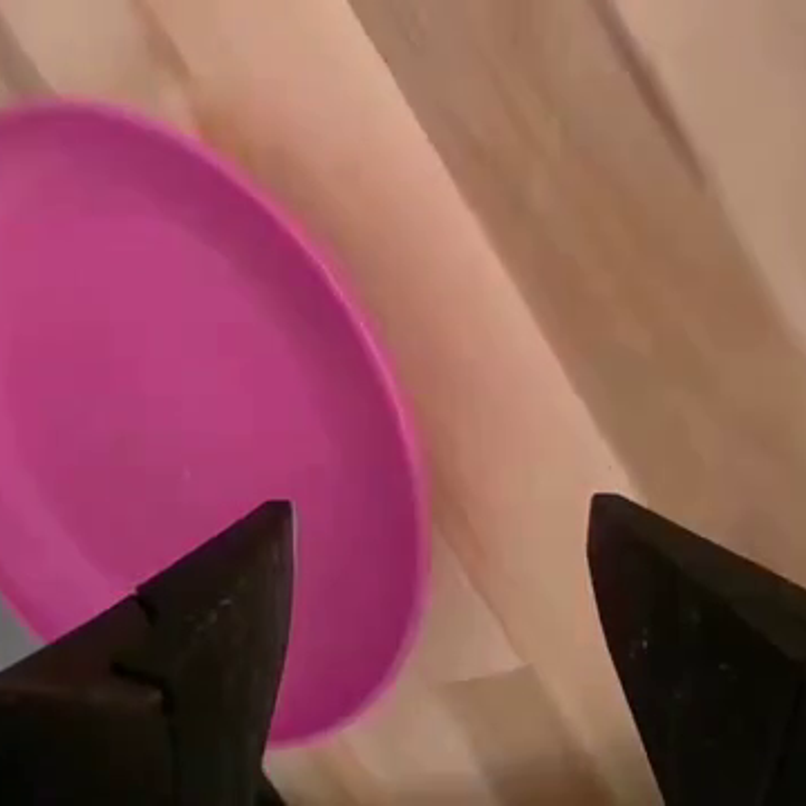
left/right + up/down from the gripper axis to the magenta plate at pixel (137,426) 8.1 cm to the left, 2.6 cm down.
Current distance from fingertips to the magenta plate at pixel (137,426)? Roughly 13.4 cm.
